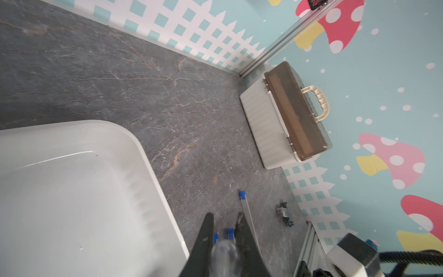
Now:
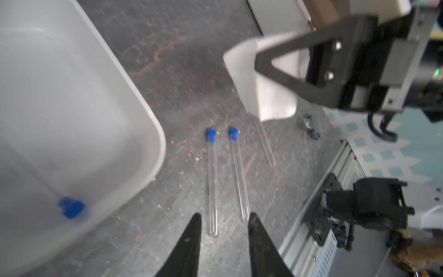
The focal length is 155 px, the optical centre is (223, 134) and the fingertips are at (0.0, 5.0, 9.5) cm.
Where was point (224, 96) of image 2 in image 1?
[223, 193]
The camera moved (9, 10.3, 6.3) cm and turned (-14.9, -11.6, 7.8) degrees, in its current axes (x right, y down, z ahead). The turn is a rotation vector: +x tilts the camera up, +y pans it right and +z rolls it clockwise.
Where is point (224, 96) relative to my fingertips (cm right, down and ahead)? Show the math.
Match in image 1: (223, 193)
Lens distortion: small, but non-square pixels can throw off triangulation
Estimated depth ≈ 33.3 cm
Right of the camera ≈ 0.2 cm
Down from the camera ≈ -7.7 cm
Offset = (right, down, depth) − fingertips = (0.2, -7.7, 33.3) − (0.0, 5.0, 9.5) = (0.2, -12.7, 23.8) cm
Is that point where the fingertips would close? no
